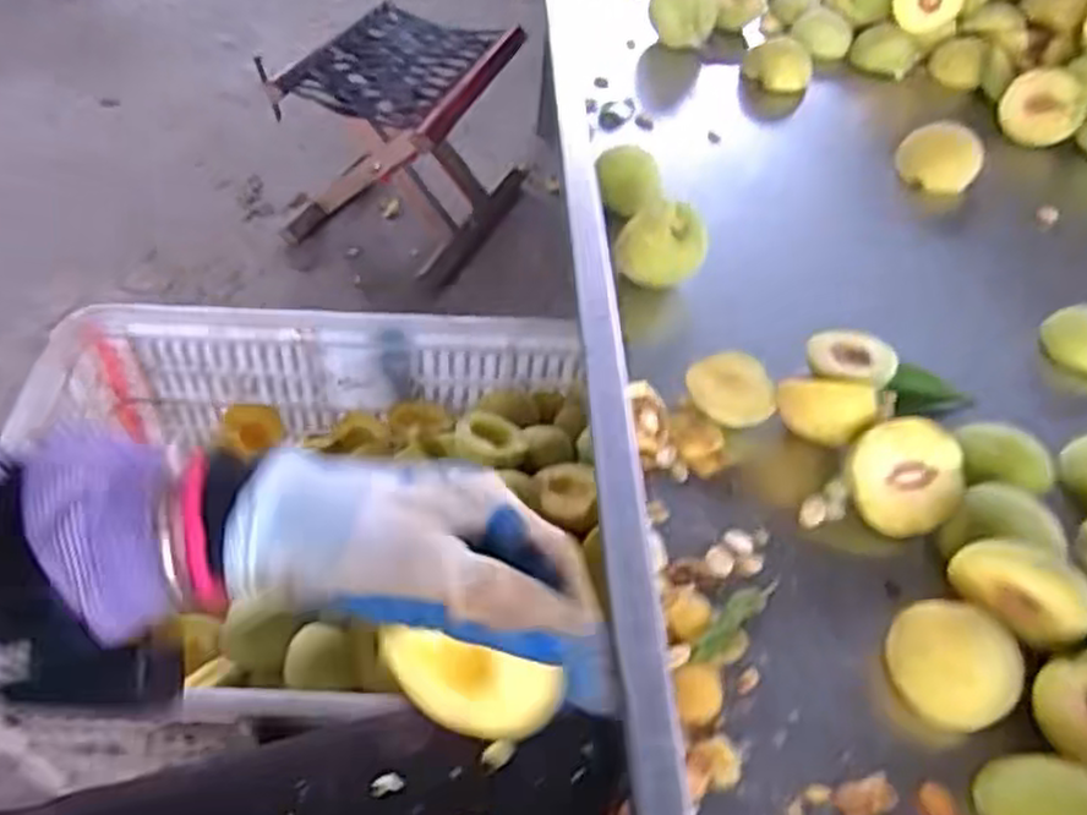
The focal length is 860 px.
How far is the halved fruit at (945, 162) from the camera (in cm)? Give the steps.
Endpoints: (893, 158), (985, 158)
True size ≈ 7.5 cm
Size in the image = 985 − 893 = 92 px
Depth = focal length × true size / size in the image = 860 × 7.5 / 92 = 70.1 cm
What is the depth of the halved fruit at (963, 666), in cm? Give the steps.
Endpoints: (884, 666), (1025, 666)
True size ≈ 6.7 cm
Size in the image = 1025 − 884 = 141 px
Depth = focal length × true size / size in the image = 860 × 6.7 / 141 = 40.9 cm
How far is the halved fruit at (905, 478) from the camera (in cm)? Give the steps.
Endpoints: (903, 417), (903, 538)
True size ≈ 6.7 cm
Size in the image = 538 − 417 = 121 px
Depth = focal length × true size / size in the image = 860 × 6.7 / 121 = 47.6 cm
